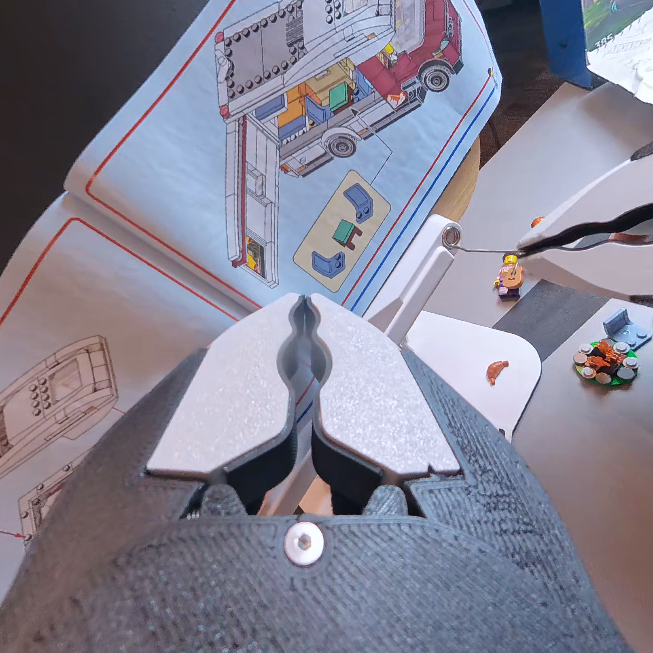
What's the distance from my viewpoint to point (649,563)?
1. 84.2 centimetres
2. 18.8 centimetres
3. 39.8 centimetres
2
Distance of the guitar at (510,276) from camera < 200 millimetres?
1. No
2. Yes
1
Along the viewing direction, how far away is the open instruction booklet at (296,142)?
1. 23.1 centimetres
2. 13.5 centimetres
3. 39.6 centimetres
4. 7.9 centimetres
2
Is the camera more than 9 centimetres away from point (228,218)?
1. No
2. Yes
2
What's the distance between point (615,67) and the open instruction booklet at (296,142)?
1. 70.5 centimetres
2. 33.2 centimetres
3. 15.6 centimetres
2
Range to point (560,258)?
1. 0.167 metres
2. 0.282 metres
1
